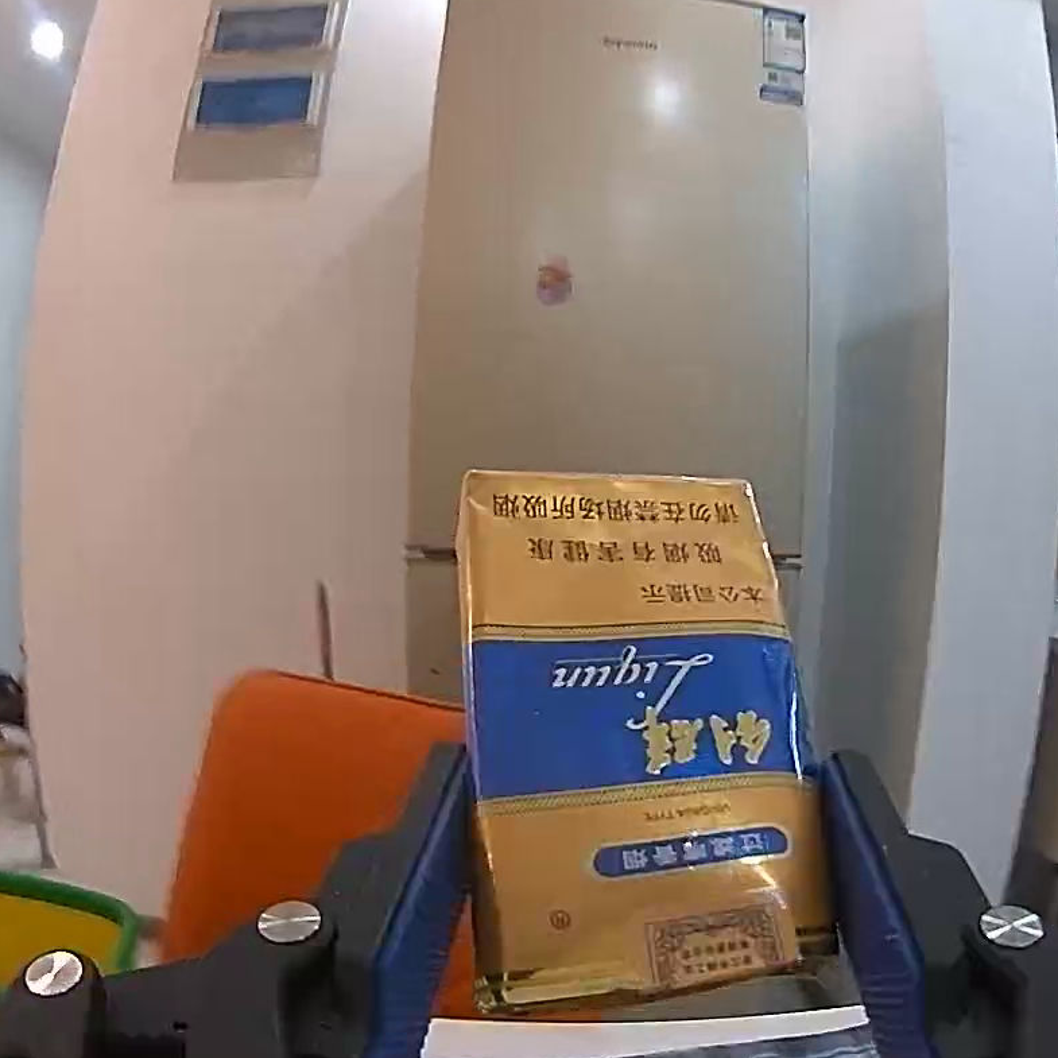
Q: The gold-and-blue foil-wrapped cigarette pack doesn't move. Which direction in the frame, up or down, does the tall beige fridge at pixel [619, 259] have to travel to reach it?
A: Down.
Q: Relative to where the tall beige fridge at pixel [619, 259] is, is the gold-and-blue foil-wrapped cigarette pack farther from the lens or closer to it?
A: Closer.
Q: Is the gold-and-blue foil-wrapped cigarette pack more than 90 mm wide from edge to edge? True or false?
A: False.
